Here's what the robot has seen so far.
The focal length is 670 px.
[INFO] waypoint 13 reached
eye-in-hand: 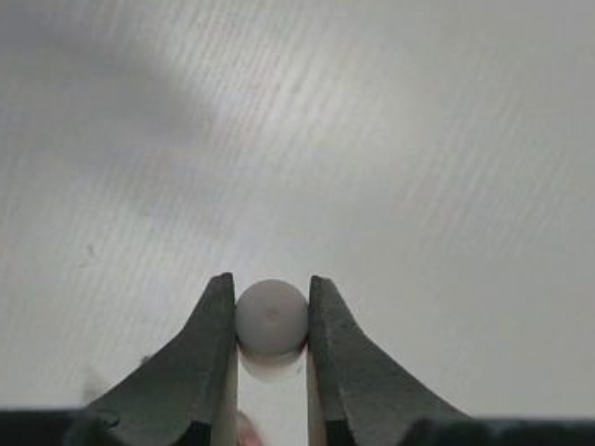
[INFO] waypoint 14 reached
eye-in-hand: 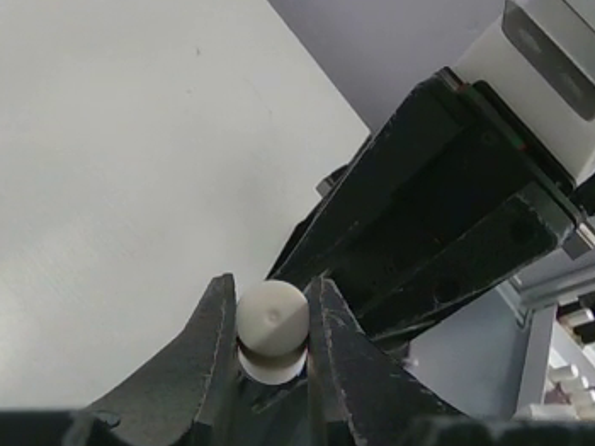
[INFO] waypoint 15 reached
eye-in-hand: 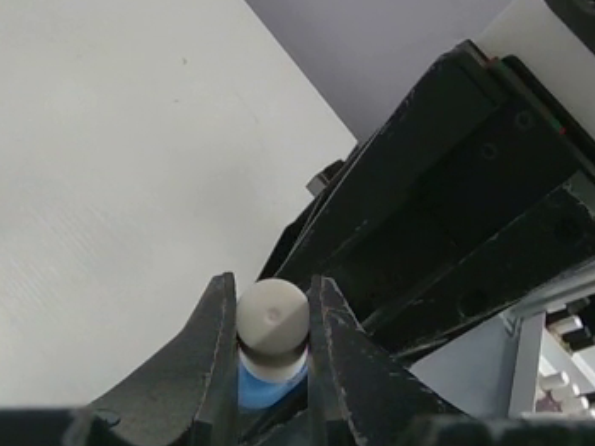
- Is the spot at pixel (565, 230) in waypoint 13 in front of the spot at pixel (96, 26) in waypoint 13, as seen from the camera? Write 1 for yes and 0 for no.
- 0
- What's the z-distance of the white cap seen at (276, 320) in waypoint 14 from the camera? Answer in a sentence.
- The camera is 13 cm from the white cap seen at (276, 320) in waypoint 14.
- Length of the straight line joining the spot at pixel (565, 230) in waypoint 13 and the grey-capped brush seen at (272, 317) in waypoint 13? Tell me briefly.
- Close to 18 cm.
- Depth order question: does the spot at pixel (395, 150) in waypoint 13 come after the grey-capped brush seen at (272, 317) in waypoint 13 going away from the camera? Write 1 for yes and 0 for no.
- 1
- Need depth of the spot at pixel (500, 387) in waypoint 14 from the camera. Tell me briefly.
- It's roughly 83 cm from the lens.
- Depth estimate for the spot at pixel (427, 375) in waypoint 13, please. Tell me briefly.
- Looks like 28 cm.
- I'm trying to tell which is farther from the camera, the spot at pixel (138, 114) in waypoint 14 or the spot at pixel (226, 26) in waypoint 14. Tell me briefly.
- The spot at pixel (226, 26) in waypoint 14, by depth.
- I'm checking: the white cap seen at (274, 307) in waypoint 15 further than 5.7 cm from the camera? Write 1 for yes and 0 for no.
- 1
